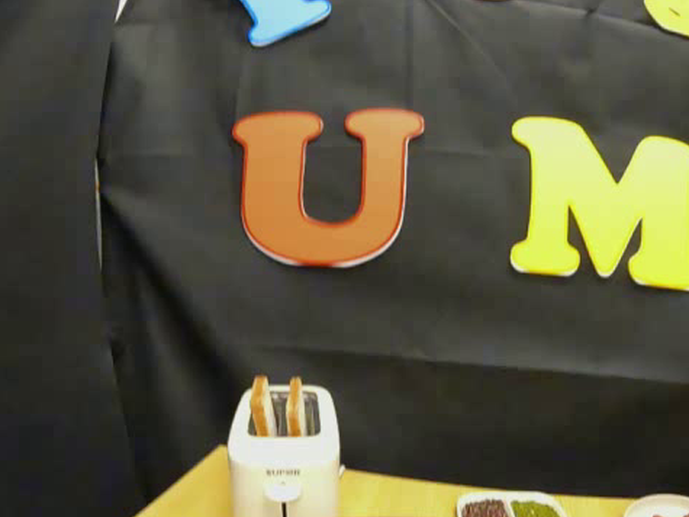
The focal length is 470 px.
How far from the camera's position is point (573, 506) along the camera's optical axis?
49.8 centimetres

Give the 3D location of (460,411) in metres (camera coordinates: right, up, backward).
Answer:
(0.188, -0.271, -0.684)

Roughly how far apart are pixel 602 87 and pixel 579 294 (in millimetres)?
411

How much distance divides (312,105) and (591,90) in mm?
468

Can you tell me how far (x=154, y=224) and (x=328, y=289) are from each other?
0.33 metres

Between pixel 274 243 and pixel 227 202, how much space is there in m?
0.12

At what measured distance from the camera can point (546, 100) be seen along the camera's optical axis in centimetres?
68.4

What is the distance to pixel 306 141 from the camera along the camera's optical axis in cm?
74.1

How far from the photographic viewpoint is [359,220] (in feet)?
2.38

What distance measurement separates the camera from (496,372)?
26.60 inches

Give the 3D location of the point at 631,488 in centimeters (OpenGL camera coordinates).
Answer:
(51.0, -41.6, -59.5)

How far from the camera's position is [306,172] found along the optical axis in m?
0.74

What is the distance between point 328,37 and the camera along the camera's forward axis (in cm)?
74.2

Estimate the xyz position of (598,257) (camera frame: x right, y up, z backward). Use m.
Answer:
(0.396, 0.021, -0.655)

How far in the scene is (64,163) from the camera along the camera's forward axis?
2.299 feet

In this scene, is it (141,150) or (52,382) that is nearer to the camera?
(52,382)

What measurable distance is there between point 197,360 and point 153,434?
21.5 centimetres

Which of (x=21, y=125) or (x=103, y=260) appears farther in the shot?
(x=103, y=260)

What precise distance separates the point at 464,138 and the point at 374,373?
45.1 centimetres

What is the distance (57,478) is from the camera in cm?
63.5
